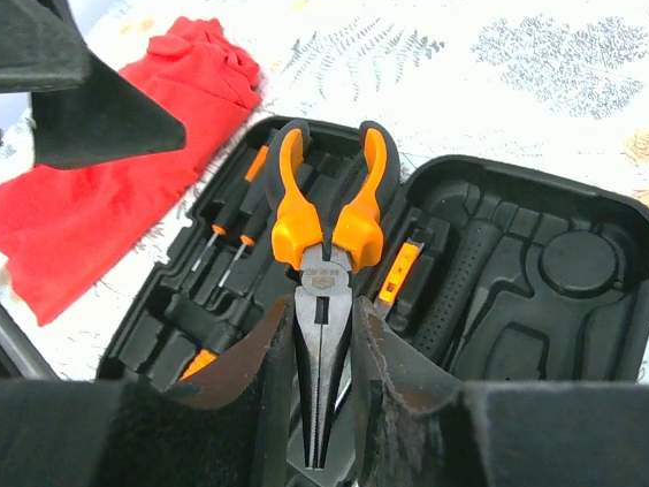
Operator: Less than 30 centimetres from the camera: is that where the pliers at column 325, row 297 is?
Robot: Yes.
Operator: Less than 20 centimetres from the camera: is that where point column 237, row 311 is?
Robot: No.
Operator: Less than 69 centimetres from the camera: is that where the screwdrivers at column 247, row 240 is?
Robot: Yes.
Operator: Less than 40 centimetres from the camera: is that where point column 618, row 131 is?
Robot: Yes.
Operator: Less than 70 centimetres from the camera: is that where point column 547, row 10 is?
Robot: Yes.
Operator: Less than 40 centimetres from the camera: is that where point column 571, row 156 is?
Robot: Yes.
